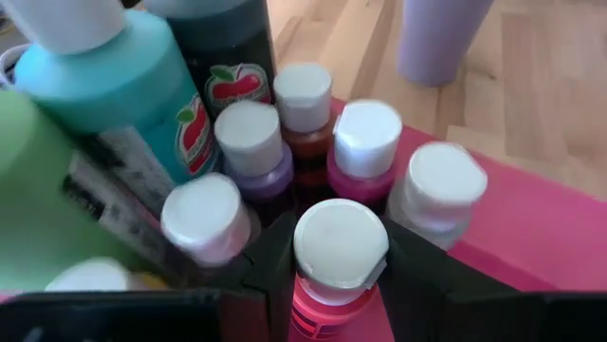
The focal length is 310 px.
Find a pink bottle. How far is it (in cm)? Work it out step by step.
Pixel: (361, 170)
Edge pixels: (334, 146), (392, 161)
Size in the image = √((392 - 334)² + (161 - 146)²) = 60 px
Physical size ≈ 2.5 cm
Distance from the camera = focal length · physical size / size in the image = 310 · 2.5 / 60 = 12.9 cm
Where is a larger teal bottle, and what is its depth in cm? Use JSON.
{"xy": [101, 74], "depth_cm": 9.0}
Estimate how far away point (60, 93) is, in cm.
8.8
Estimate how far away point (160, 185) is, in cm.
12.5
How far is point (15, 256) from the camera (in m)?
0.086
